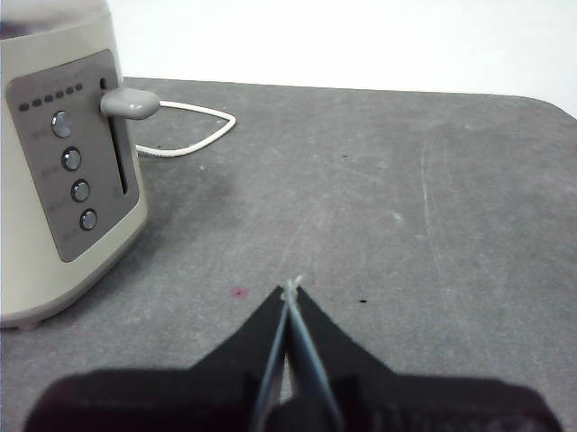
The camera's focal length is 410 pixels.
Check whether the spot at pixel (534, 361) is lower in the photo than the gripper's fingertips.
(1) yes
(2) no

(1) yes

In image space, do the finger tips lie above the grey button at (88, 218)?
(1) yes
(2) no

(2) no

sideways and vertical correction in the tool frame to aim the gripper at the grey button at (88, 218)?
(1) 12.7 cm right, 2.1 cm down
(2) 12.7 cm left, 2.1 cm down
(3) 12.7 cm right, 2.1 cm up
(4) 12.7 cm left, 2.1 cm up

(2) 12.7 cm left, 2.1 cm down

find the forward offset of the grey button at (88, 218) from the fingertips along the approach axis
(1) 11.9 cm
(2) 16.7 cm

(1) 11.9 cm

